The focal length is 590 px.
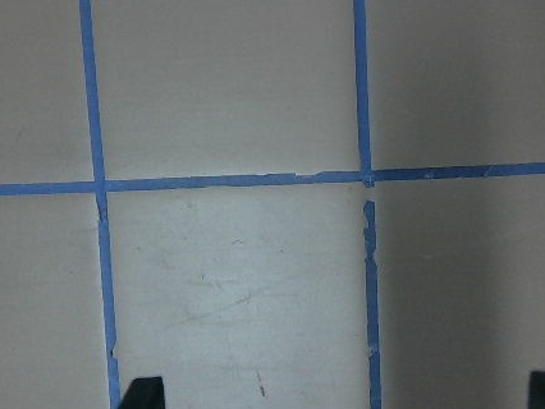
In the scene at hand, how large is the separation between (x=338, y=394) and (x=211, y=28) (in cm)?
34.7

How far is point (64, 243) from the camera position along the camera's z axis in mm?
553

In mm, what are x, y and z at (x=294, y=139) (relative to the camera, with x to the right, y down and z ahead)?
(20, -57, 520)

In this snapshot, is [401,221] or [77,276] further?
[77,276]

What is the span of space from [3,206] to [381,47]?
0.370 m

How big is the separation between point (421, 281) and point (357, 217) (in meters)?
0.081

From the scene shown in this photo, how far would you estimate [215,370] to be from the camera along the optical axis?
557 mm

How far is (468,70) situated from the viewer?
497mm

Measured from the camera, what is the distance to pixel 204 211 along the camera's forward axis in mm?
537

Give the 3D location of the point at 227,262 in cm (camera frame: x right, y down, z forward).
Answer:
(-4.1, 5.2, 54.1)

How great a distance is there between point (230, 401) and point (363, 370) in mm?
126

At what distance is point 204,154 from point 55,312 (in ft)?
0.669

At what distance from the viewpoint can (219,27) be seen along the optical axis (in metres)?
0.512

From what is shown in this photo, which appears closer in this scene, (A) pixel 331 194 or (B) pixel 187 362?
(A) pixel 331 194

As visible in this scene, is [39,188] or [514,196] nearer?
[514,196]

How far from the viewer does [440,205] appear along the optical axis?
516 millimetres

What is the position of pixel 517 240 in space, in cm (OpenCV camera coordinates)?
(21.4, 3.2, 51.4)

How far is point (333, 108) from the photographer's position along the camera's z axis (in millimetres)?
513

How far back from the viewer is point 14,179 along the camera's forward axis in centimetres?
54.9

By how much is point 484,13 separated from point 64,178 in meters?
0.396

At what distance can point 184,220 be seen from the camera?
0.539m
